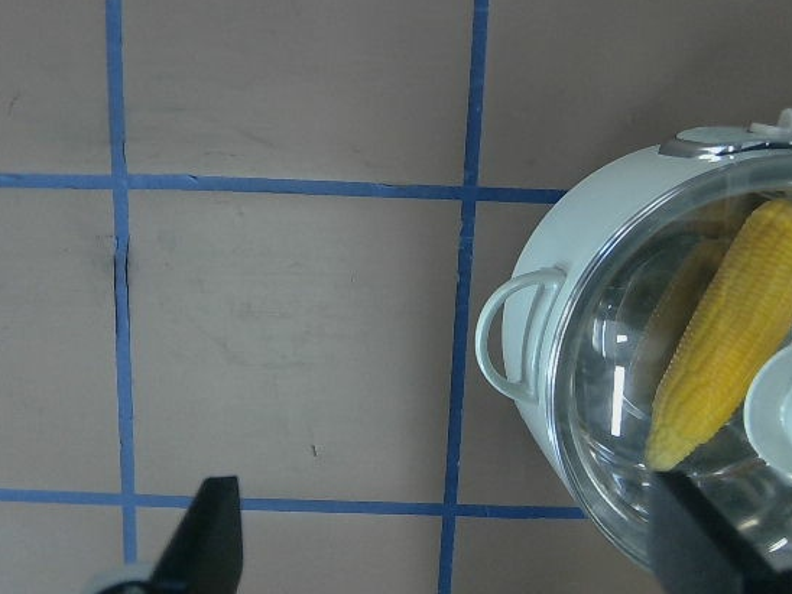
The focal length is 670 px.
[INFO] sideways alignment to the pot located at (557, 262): right 8.0 cm
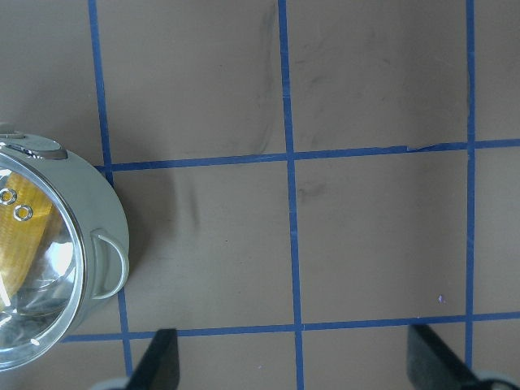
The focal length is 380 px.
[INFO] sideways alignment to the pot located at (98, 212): left 20.1 cm
